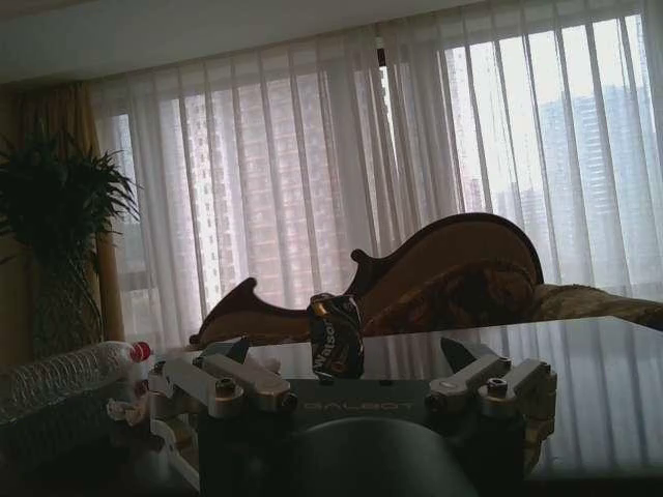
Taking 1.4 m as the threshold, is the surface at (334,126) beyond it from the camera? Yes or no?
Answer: Yes.
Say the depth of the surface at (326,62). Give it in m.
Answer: 2.53 m.
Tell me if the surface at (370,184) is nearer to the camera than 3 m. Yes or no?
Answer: Yes.
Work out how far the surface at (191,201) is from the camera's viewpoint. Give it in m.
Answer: 2.63 m.
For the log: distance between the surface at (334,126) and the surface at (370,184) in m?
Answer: 0.43 m.
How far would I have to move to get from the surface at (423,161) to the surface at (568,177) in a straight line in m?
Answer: 0.83 m.
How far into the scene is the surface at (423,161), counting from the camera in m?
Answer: 2.46 m.
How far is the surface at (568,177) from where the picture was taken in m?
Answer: 2.33 m.
